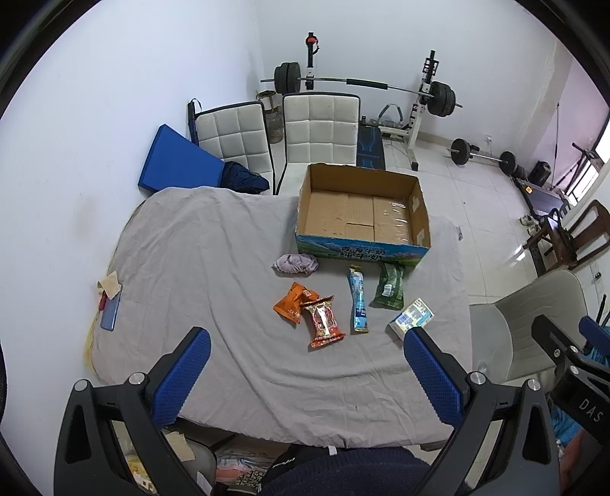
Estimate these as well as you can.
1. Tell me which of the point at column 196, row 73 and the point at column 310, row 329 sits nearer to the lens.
The point at column 310, row 329
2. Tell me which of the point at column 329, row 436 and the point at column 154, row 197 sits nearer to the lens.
The point at column 329, row 436
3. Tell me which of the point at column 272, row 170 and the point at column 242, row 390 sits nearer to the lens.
The point at column 242, row 390
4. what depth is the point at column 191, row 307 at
54.3 centimeters
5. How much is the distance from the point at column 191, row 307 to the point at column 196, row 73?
114.0 centimeters
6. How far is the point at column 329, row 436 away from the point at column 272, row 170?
121.0 centimeters
